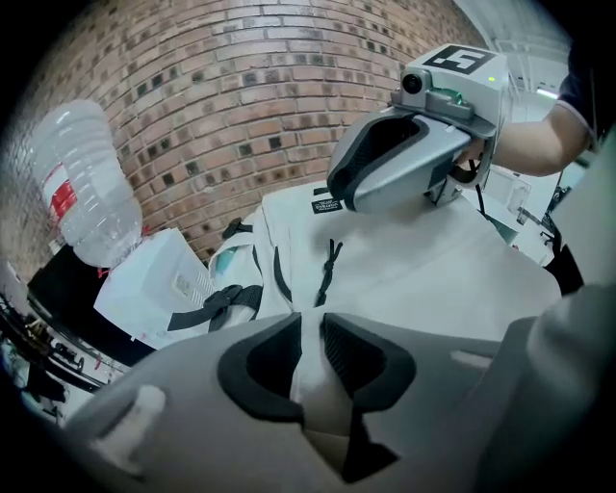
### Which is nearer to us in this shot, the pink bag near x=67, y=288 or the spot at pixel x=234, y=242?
I can't see the pink bag here.

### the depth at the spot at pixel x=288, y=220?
roughly 0.217 m

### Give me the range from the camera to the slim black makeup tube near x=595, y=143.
I can't answer that: there isn't a slim black makeup tube in the photo.

